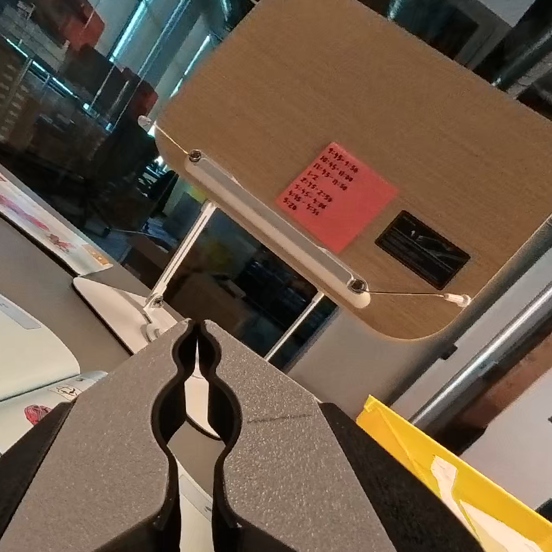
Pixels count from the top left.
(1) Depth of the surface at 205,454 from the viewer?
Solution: approx. 0.30 metres
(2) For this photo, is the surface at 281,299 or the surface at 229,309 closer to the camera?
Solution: the surface at 229,309
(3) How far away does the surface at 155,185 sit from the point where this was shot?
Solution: approx. 5.12 metres
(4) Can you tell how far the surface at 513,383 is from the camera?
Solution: approx. 2.70 metres
